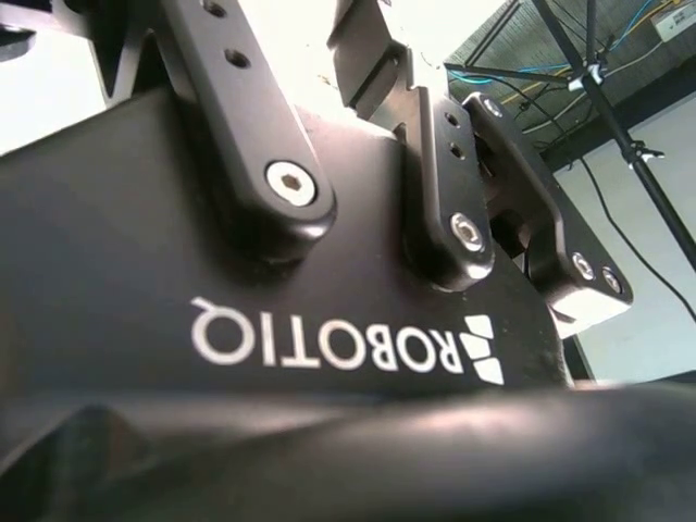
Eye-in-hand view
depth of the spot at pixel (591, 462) Approximately 69 mm.
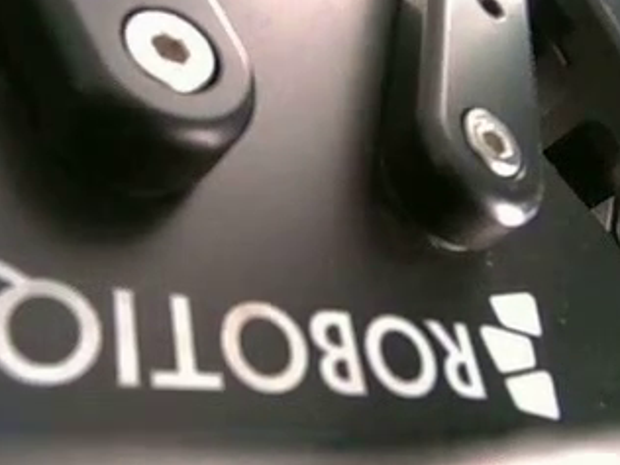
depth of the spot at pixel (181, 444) Approximately 67 mm.
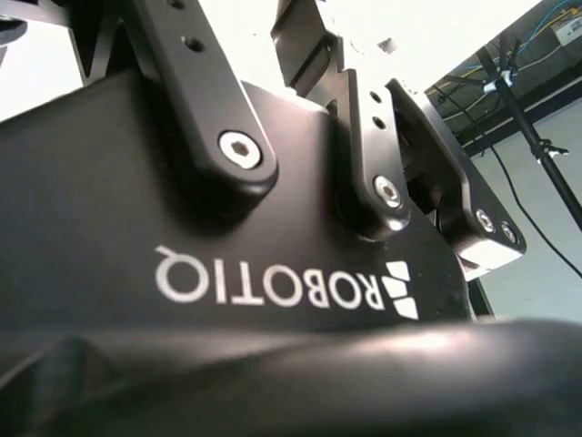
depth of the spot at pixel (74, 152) Approximately 64 mm.
